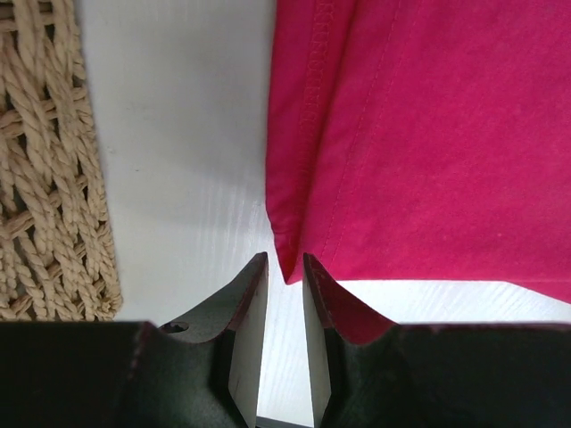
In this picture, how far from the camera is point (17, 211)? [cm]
12.3 centimeters
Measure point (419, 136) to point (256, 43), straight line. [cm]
7.1 centimeters
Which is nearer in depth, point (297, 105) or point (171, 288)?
point (297, 105)
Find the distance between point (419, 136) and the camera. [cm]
13.6 centimeters
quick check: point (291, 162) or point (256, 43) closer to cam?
point (256, 43)
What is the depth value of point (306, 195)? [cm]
15.8 centimeters
